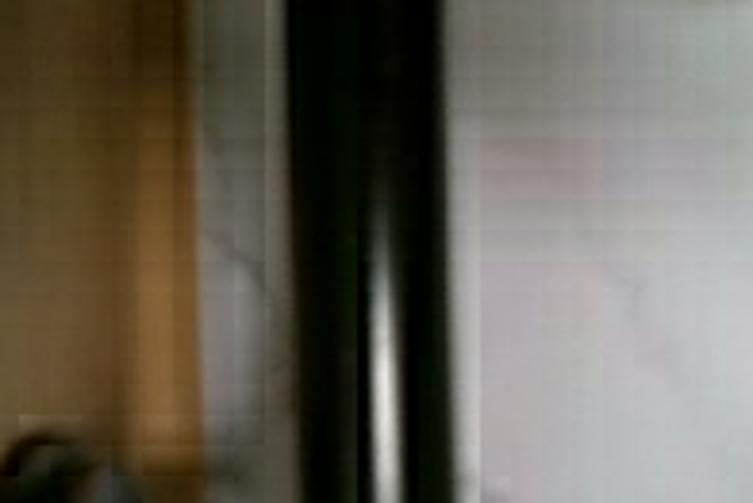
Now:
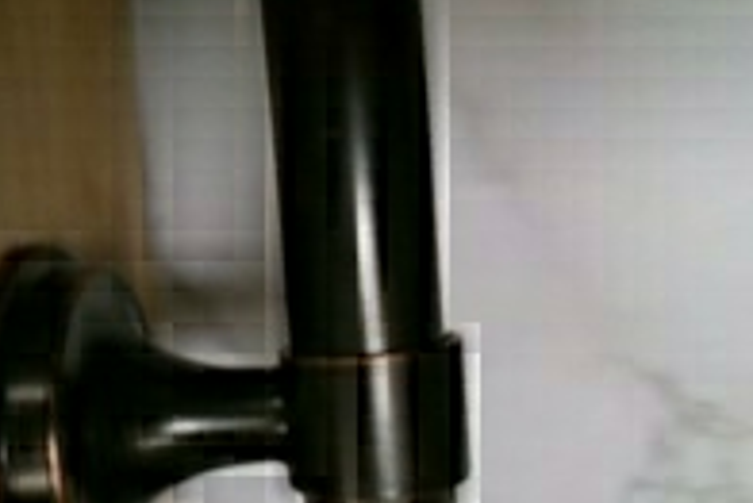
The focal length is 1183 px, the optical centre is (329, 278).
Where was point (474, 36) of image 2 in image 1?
[640, 208]
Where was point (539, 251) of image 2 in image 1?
[702, 434]
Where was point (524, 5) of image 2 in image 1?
[694, 180]
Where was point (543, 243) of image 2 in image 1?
[706, 426]
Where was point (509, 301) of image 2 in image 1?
[667, 485]
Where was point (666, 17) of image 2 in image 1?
out of view
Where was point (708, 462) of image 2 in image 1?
out of view
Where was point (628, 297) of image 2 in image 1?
out of view
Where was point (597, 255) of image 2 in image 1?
out of view
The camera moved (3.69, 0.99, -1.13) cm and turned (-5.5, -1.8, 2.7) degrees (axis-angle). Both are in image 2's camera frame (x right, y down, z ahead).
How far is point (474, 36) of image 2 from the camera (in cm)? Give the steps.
Same point in image 1: (640, 208)
Lens distortion: small
Corrected for the turn = (640, 208) rotated by (5.5, 1.8, -2.7) degrees = (677, 76)
Parallax in x = 677 - 474 = 203 px
Pixels from centre = 677 - 329 = 348 px
Depth = (focal length · move right - pixels from centre · move ahead) / parallax = (1183 · 3.69 - 348 · (-1.13)) / 203 = (4365.27 - (-393.24)) / 203 = 4758.51 / 203 = 23.4 cm
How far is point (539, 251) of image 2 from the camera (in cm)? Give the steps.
Same point in image 1: (702, 434)
Lens distortion: small
Corrected for the turn = (702, 434) rotated by (5.5, 1.8, -2.7) degrees = (745, 302)
Parallax in x = 745 - 539 = 206 px
Pixels from centre = 745 - 329 = 416 px
Depth = (focal length · move right - pixels from centre · move ahead) / parallax = (1183 · 3.69 - 416 · (-1.13)) / 206 = (4365.27 - (-470.08)) / 206 = 4835.35 / 206 = 23.5 cm
